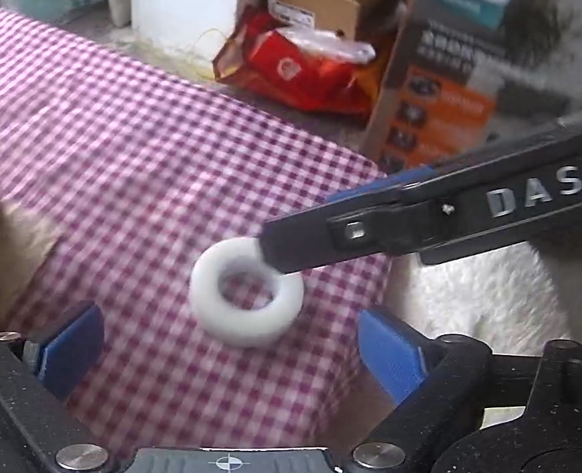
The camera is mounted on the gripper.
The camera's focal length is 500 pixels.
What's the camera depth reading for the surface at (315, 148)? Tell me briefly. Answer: 28.5 cm, roughly.
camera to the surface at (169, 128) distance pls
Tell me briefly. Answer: Around 27.4 cm.
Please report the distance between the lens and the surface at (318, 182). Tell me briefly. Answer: About 27.1 cm from the camera.
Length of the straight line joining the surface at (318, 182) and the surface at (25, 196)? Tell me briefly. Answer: Somewhere around 15.4 cm.
